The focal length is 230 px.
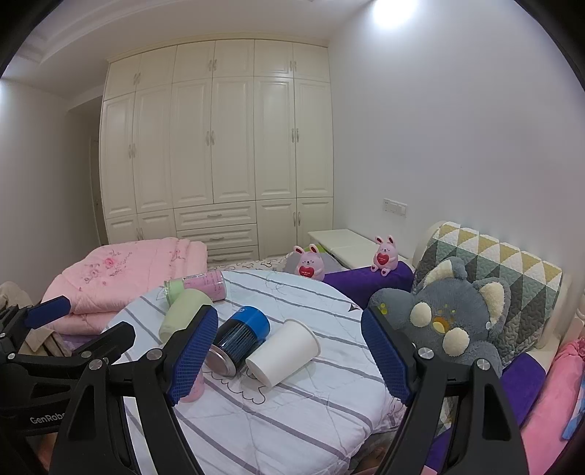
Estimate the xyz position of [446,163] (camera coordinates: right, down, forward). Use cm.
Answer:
(79.5, -43.6, 86.6)

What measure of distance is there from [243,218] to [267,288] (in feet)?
5.317

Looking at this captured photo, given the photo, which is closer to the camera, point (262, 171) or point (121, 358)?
point (121, 358)

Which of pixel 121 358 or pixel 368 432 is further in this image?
pixel 121 358

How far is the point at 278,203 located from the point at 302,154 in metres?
0.532

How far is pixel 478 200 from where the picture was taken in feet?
2.376

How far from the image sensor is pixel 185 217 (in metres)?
1.906

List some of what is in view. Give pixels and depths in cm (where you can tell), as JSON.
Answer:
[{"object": "white paper cup", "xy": [283, 352], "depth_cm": 26.4}, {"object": "can", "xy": [239, 337], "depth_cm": 29.2}, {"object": "pink cup", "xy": [194, 391]}]

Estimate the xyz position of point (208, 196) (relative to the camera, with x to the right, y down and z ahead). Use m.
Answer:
(-0.720, -0.486, 1.909)

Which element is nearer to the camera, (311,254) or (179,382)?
(179,382)

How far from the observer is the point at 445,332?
0.548 m

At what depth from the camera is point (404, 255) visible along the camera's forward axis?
1.301m

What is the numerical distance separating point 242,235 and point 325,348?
1.863 meters

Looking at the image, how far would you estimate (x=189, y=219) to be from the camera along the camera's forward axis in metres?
1.920

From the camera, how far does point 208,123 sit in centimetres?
168.7

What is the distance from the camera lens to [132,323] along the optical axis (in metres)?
0.368

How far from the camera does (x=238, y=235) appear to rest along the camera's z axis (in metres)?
2.093

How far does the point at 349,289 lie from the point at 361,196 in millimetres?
1131
